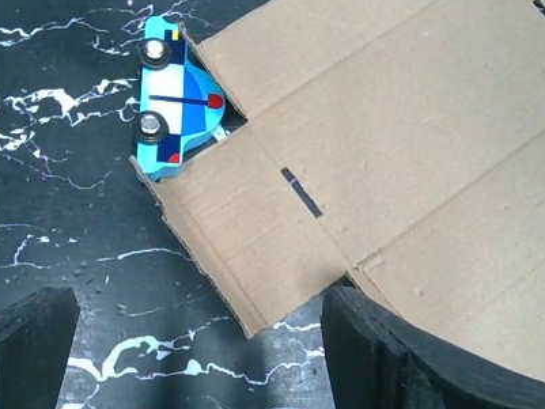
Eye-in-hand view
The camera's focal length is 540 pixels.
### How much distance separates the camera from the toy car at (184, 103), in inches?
10.0

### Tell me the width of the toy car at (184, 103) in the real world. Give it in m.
0.040

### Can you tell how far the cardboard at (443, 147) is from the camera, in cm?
27.2

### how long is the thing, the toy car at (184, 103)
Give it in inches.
2.7

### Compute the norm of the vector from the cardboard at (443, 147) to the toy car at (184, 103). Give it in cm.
13.4

